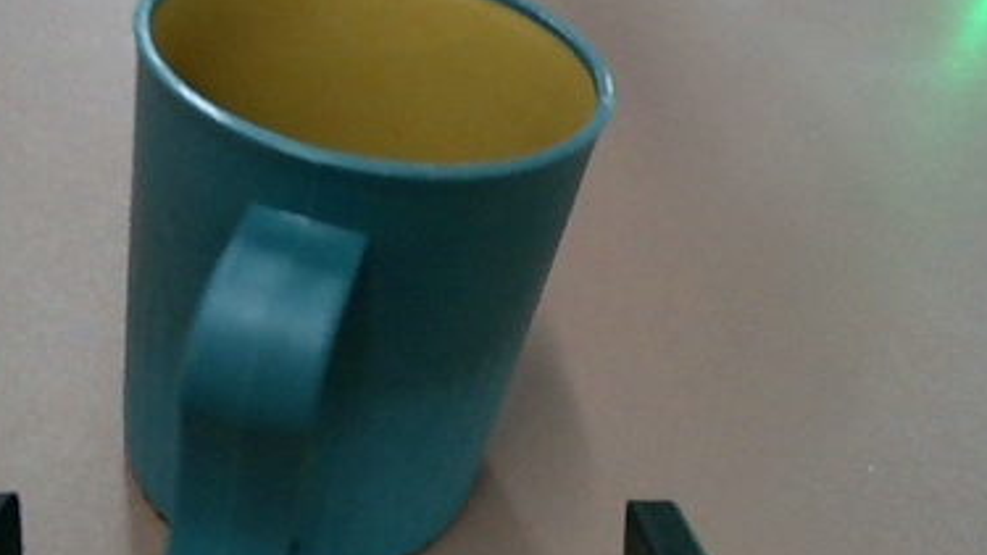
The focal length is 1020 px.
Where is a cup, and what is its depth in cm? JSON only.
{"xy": [369, 127], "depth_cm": 21.9}
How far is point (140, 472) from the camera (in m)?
0.197
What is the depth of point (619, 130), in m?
0.371
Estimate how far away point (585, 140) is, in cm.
16.0
